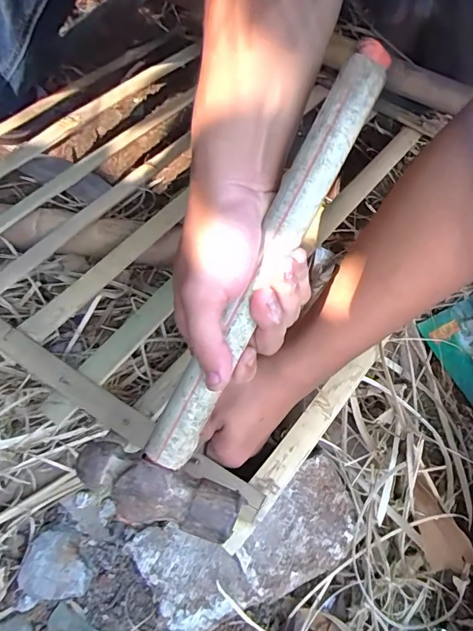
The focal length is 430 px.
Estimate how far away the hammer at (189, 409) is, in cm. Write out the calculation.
Opposite edges: (362, 40), (195, 537)
Actual size across the line of sight ~ 29.0 cm
Size in the image = sqrt((362 - 195)**2 + (537 - 40)**2) = 524 px
Depth = focal length * actual size / size in the image = 430 * 29.0 / 524 = 23.8 cm
